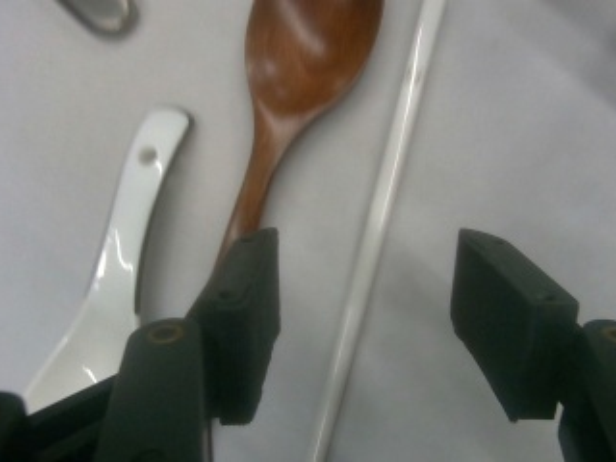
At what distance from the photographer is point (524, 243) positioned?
13.0 centimetres

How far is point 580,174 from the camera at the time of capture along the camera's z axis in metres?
0.129

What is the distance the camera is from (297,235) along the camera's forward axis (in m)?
0.141

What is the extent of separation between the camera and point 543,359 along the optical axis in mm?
68

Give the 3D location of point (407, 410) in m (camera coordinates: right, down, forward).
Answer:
(0.032, 0.058, 0.134)

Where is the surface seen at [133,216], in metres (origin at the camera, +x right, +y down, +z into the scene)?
(-0.055, -0.005, 0.135)

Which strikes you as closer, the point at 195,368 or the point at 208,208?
the point at 195,368

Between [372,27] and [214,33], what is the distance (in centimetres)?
5.7

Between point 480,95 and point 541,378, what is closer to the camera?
point 541,378

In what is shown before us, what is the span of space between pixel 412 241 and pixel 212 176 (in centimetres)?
7.1

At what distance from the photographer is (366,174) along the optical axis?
0.139 meters

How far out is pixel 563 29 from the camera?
0.432 ft

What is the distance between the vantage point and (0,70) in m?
0.160

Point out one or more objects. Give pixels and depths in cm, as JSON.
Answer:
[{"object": "white chopstick", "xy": [384, 214], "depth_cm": 13.7}, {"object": "wooden spoon", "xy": [293, 87], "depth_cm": 13.0}]

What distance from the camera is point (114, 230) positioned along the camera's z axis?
0.444 feet

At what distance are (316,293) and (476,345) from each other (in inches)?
2.45

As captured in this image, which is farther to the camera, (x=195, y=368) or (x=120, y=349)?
(x=120, y=349)

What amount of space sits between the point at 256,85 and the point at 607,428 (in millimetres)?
121
